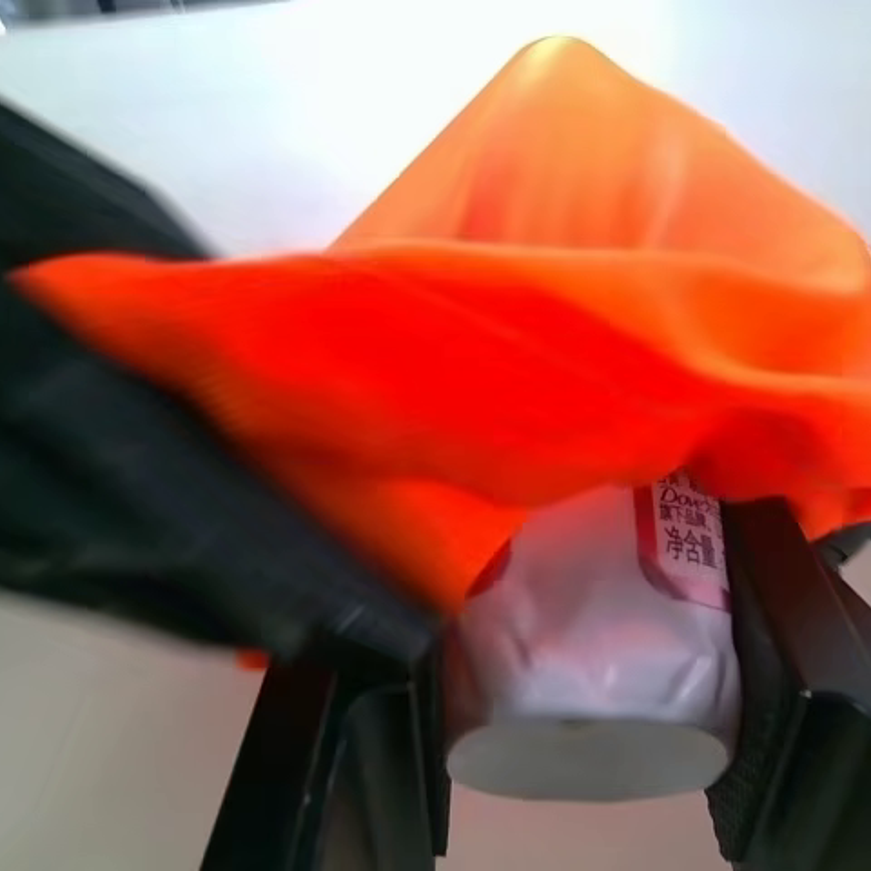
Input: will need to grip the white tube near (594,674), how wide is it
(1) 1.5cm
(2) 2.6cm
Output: 2
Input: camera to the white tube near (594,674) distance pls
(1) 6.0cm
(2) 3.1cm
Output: 1
